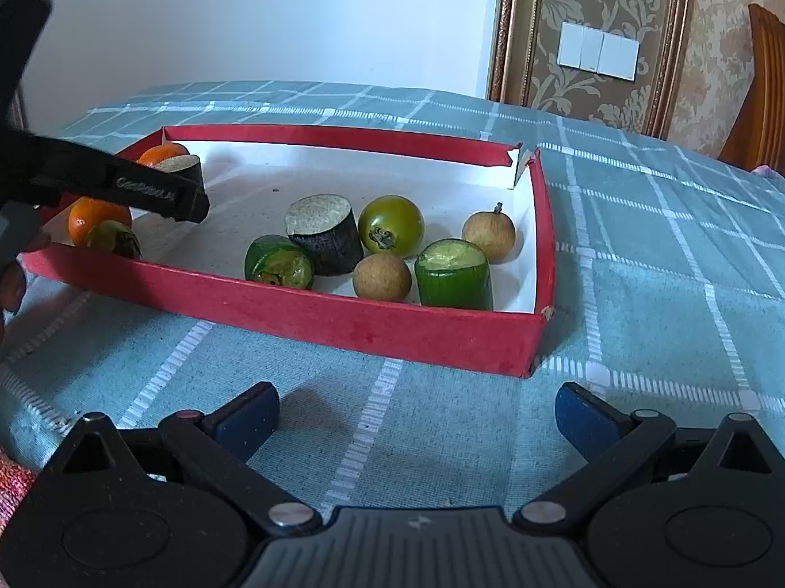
To tow the dark cut cylinder seen at (321, 227) over to the cucumber stub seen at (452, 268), which way should the robot drag it, right or left?
(A) left
(B) right
B
Held up as a printed transparency and seen from its printed side, which side of the cucumber stub would the dark cut cylinder seen at (321, 227) be on, left or right?
(A) left
(B) right
A
